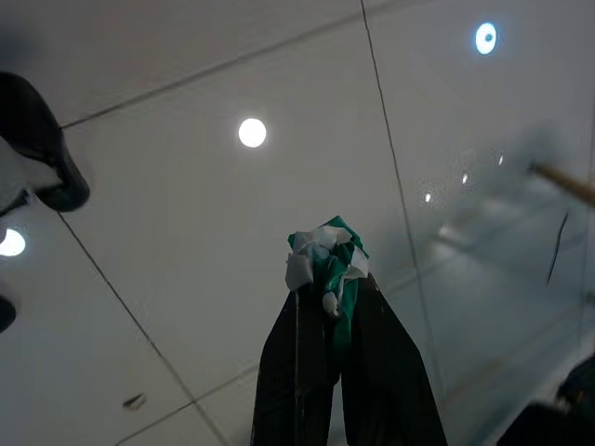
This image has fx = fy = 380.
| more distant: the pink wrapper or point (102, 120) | no pink wrapper visible |
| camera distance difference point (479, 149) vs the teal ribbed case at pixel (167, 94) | not in this picture |
| pixel of the crumpled green-and-white wrapper | (324, 266) |
